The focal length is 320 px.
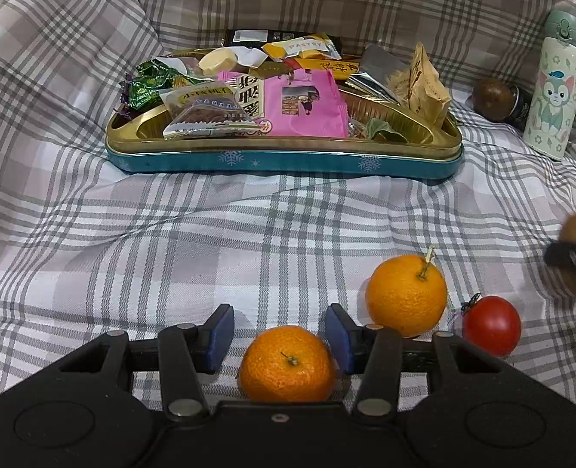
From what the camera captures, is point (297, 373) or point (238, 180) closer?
point (297, 373)

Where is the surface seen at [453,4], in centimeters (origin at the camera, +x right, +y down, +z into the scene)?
(20.0, -27.4, 27.4)

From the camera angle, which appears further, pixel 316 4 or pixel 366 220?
pixel 316 4

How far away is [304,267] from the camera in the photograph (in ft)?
0.60

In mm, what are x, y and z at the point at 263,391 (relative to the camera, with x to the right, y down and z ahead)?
(-9, 60, 111)

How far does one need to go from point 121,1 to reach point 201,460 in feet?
1.37

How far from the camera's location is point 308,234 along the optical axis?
0.20 meters

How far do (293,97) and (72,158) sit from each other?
188 mm

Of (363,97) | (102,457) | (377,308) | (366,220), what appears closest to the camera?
(102,457)

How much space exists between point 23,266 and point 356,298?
8.80 inches

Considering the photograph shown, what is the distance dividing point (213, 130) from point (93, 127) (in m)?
0.14

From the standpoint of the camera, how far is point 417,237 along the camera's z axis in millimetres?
203

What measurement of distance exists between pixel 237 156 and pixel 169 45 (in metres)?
0.24

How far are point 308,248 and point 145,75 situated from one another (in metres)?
0.23

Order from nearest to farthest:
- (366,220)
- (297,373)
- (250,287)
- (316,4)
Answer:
(297,373) → (250,287) → (366,220) → (316,4)

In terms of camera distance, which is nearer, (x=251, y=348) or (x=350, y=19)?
(x=251, y=348)

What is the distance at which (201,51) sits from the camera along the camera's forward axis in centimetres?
31.3

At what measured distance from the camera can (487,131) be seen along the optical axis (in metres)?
0.30

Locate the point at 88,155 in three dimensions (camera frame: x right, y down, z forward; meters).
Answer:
(-0.165, -0.065, 0.224)

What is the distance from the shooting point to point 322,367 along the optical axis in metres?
0.12

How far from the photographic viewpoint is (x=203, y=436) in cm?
5.1

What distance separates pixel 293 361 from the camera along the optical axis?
116mm

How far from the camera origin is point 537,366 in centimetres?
14.2
